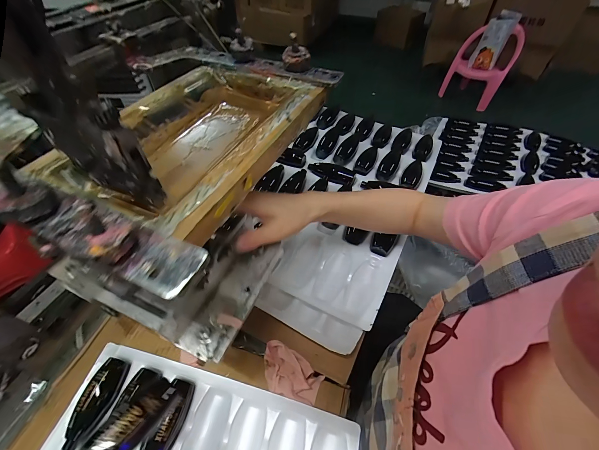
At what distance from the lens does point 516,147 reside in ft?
2.80

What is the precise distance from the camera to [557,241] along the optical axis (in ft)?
0.67

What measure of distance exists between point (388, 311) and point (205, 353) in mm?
380

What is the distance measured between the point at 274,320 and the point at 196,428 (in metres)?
0.16

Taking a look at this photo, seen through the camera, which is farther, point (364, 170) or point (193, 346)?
point (364, 170)

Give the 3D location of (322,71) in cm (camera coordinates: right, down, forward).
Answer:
(2.6, -17.5, 31.8)

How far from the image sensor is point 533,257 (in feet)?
0.69

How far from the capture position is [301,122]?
0.916ft

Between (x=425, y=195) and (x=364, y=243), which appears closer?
(x=425, y=195)

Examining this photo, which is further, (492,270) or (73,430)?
(73,430)

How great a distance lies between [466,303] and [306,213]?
0.588 ft

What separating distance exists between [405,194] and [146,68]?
376 mm

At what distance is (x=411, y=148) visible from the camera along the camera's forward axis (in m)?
0.68

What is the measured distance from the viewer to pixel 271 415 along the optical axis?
1.173ft

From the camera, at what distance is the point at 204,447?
0.34 meters

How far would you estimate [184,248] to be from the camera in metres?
0.16

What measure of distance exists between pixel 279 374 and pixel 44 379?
34.0 centimetres

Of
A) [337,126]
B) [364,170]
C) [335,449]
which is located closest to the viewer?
[335,449]

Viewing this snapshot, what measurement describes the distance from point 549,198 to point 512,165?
0.72 m

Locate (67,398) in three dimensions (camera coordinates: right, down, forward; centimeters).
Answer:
(-33.1, 24.8, 39.7)

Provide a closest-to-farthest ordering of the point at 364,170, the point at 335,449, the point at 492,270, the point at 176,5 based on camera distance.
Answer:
the point at 492,270 → the point at 335,449 → the point at 176,5 → the point at 364,170

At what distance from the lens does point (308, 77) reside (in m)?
0.31

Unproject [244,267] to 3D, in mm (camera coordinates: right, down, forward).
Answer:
(-59, 46, 297)
